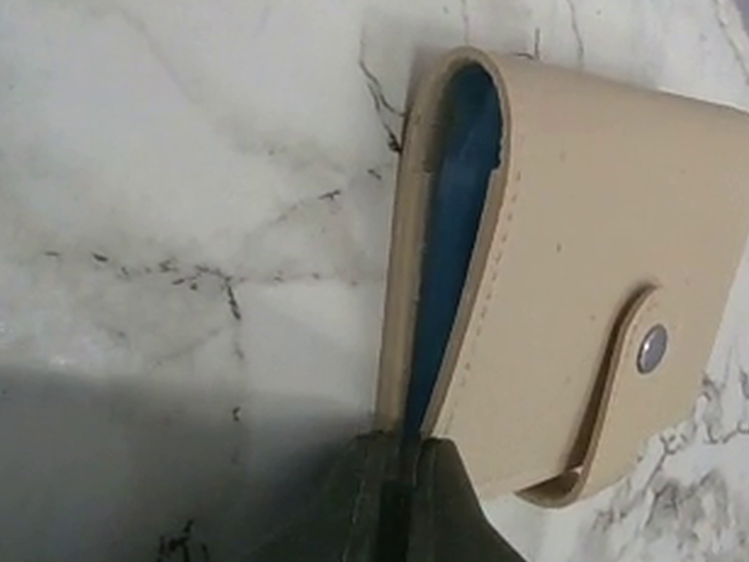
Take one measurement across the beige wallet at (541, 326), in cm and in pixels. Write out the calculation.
Real size: about 7.2 cm
Edges: (502, 492), (601, 78)
Size in the image = sqrt((601 - 502)^2 + (492 - 78)^2) = 426 px
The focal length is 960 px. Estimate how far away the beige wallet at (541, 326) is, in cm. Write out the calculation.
Distance from the camera = focal length * real size / size in the image = 960 * 7.2 / 426 = 16.2 cm
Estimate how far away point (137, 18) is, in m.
0.103
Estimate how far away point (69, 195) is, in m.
0.101
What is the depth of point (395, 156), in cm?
14.6
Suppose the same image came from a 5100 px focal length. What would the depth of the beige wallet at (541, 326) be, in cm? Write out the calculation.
Distance from the camera = focal length * real size / size in the image = 5100 * 7.2 / 426 = 86.2 cm
